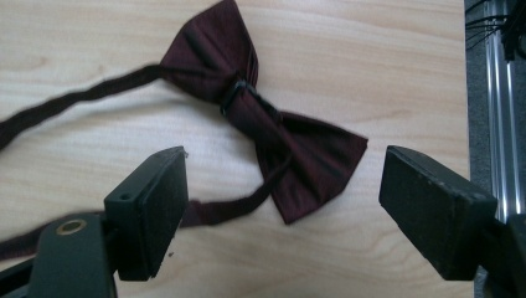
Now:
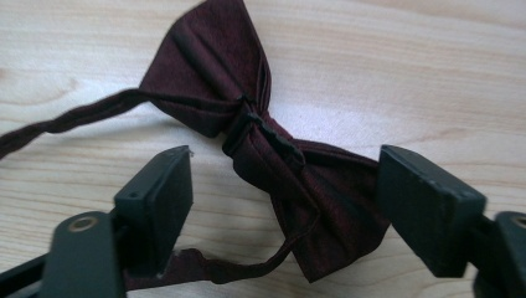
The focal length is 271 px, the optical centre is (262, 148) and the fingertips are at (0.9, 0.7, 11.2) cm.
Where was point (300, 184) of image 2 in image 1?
[279, 133]
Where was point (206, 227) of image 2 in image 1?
[202, 184]
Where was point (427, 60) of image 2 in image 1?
[380, 59]
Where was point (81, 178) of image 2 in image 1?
[102, 143]
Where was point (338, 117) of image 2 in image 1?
[312, 98]
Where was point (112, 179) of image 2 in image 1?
[128, 144]
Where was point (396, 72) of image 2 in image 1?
[356, 67]
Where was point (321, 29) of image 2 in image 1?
[298, 34]
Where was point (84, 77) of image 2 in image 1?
[111, 65]
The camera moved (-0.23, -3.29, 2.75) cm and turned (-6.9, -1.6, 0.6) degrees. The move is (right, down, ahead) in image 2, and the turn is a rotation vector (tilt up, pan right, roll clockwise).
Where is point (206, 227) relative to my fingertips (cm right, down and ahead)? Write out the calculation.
Same point in image 1: (202, 184)
Lens distortion: small
Corrected for the turn = (202, 184) rotated by (6.9, 1.6, -0.6) degrees = (211, 152)
Parallax in y = 152 - 227 = -75 px
Pixels from centre = 152 - 148 = 4 px
Depth = (focal length * move down - pixels from centre * move ahead) / parallax = (271 * (-3.29) - 4 * 2.75) / (-75) = (-891.59 - 11) / (-75) = -902.59 / (-75) = 12.0 cm
Right of the camera = (x - centre x) * depth / focal length = (206 - 262) * 12.0 / 271 = -2.5 cm
Down from the camera = (y - centre y) * depth / focal length = (227 - 148) * 12.0 / 271 = 3.5 cm
From the fingertips = (right, down, depth) - fingertips = (-2.5, 3.5, 12.0) - (0.9, 0.7, 11.2) = (-3.4, 2.8, 0.8) cm
Between the fingers? no
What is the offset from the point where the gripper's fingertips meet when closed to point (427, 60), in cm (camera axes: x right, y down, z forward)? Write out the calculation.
Same point in image 1: (380, 59)
Lens distortion: small
Corrected for the turn = (380, 59) rotated by (6.9, 1.6, -0.6) degrees = (394, 18)
Parallax in y = 18 - 60 = -42 px
Pixels from centre = 18 - 148 = -130 px
Depth = (focal length * move down - pixels from centre * move ahead) / parallax = (271 * (-3.29) - (-130) * 2.75) / (-42) = (-891.59 - (-357.5)) / (-42) = -534.09 / (-42) = 12.7 cm
Right of the camera = (x - centre x) * depth / focal length = (427 - 262) * 12.7 / 271 = 7.7 cm
Down from the camera = (y - centre y) * depth / focal length = (60 - 148) * 12.7 / 271 = -4.1 cm
From the fingertips = (right, down, depth) - fingertips = (7.7, -4.1, 12.7) - (0.9, 0.7, 11.2) = (6.8, -4.8, 1.5) cm
Between the fingers? no
